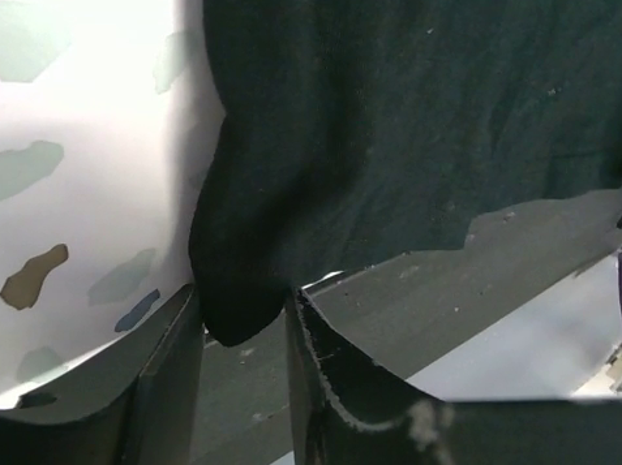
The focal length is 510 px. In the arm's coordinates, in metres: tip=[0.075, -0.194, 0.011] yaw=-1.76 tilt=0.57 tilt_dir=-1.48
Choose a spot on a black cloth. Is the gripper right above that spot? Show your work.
Black cloth: at (434, 60)
Going straight down, the gripper lands at: (242, 292)
Error right in the picture ≈ 0.067 m
Error up in the picture ≈ 0.055 m
Picture right, in the arm's axes = (cos(yaw), sin(yaw)) = (cos(-1.76), sin(-1.76)) = (-0.188, -0.982)
Picture up, in the arm's axes = (-sin(yaw), cos(yaw)) = (0.982, -0.188)
Move = error right · picture right + error up · picture up = 0.067 · (-0.188, -0.982) + 0.055 · (0.982, -0.188) = (0.041, -0.076) m
Target = tip + move = (0.075, -0.194) + (0.041, -0.076) = (0.116, -0.270) m
Distance to move = √(0.041² + (-0.076)²) = 0.086 m
Lined up (within 0.02 m)? 0.086 ≥ 0.02, so no
